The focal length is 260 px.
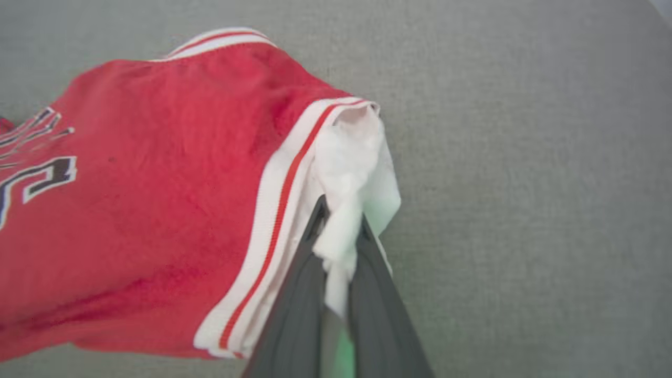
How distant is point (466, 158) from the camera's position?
0.514 feet

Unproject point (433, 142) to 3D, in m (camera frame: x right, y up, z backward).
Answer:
(0.063, 0.028, -0.162)

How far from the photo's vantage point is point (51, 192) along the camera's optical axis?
0.11m

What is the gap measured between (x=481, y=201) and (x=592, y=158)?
7.8 centimetres

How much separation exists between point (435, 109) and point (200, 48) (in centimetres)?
15.0

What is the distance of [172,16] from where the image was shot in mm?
230

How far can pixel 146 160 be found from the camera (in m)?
0.12

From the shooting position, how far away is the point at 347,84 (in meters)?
0.18

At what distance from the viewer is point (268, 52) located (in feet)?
0.48

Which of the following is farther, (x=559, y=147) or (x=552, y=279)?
(x=559, y=147)

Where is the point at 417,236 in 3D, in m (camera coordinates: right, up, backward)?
(0.047, -0.028, -0.144)

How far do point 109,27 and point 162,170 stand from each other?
23.4 cm

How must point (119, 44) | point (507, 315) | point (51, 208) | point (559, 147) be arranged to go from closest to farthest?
point (51, 208) → point (507, 315) → point (559, 147) → point (119, 44)

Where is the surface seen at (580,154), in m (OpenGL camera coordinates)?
(0.152, 0.020, -0.152)

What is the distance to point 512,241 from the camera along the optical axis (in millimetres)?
139

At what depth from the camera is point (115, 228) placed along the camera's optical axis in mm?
110

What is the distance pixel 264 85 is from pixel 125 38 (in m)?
0.20

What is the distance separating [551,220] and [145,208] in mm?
210

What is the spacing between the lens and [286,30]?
20.8 centimetres

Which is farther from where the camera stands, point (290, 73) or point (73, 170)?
point (290, 73)

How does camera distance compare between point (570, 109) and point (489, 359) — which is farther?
point (570, 109)

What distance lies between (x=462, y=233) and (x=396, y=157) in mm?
58

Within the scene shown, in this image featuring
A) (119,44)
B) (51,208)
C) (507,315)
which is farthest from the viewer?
(119,44)
